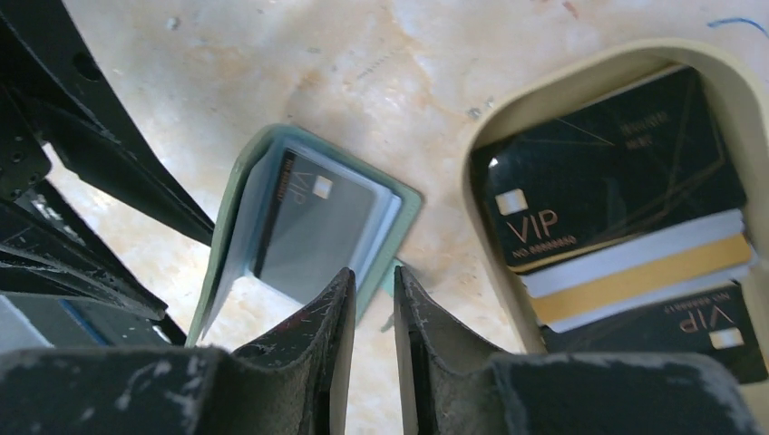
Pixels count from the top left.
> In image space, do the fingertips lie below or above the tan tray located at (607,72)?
Below
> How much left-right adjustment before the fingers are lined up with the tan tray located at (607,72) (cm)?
9.6 cm right
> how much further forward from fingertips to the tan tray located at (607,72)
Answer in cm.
Approximately 6.9 cm
